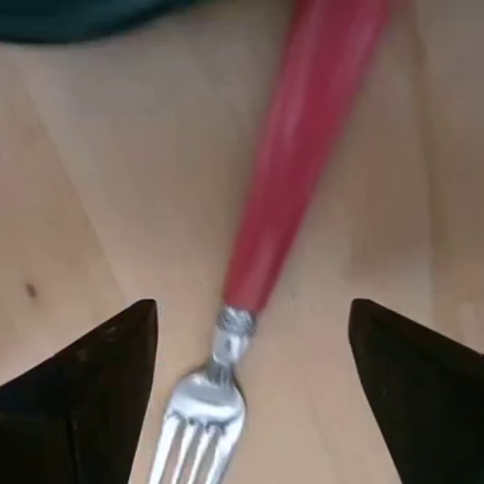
Is the pointing axis of your fingers within 1.2 inches of the fork? Answer yes or no. No
